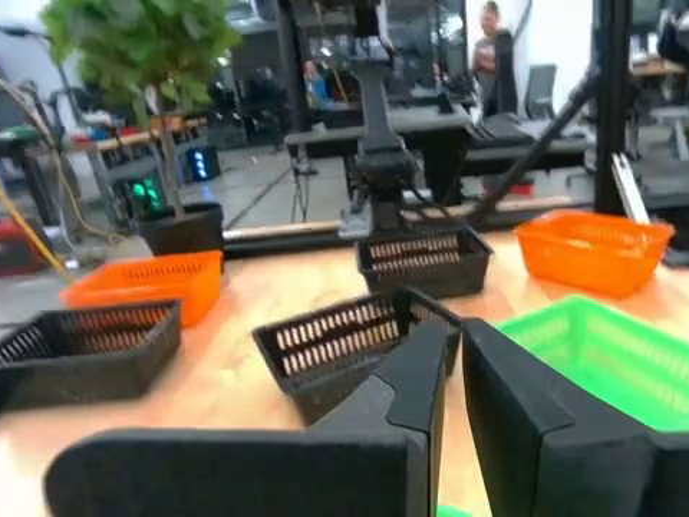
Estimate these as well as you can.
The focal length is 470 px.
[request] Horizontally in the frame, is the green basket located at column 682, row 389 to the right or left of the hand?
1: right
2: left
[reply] 1
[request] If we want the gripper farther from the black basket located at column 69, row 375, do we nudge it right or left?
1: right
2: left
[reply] 1
